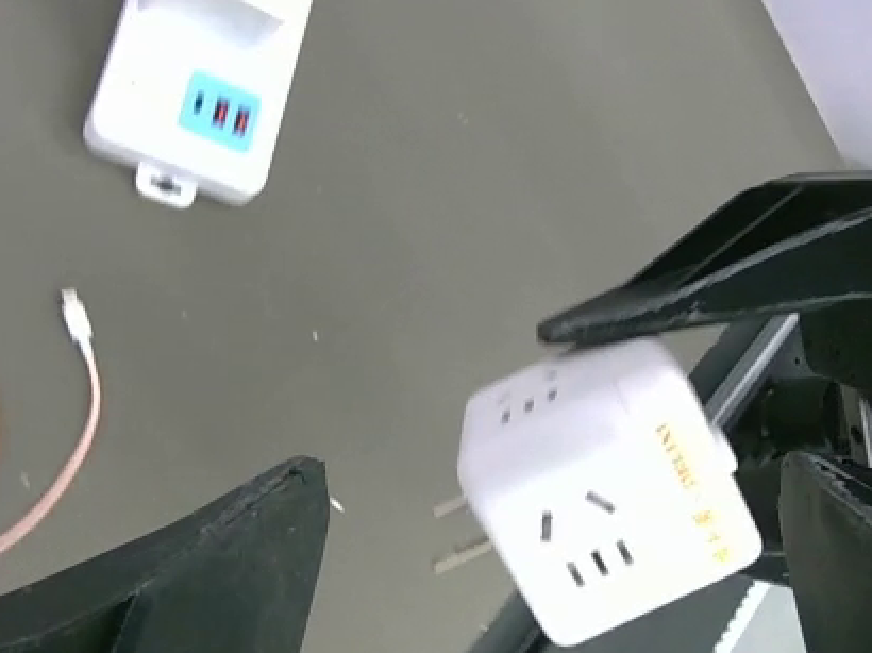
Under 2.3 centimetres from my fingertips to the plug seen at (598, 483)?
nope

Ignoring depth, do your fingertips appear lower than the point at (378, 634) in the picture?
nope

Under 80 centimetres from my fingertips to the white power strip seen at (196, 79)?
yep

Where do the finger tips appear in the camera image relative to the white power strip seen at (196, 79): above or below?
below

